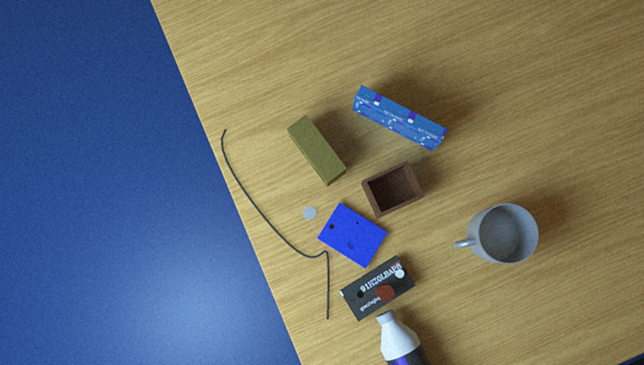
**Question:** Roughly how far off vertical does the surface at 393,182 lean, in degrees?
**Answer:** 90

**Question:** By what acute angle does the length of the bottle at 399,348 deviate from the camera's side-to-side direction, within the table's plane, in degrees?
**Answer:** 64

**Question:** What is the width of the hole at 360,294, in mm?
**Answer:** 12

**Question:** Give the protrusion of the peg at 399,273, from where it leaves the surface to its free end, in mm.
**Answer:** 9

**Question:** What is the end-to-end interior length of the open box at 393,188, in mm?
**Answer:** 67

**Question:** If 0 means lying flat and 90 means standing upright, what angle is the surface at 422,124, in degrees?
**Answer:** 0

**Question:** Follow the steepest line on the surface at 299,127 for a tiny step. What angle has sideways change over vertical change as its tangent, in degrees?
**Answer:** 90

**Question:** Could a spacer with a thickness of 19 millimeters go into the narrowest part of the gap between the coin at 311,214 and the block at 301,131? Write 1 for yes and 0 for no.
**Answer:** 1

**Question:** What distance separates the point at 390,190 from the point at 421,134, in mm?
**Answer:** 114

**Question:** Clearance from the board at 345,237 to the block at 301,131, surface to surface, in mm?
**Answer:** 32

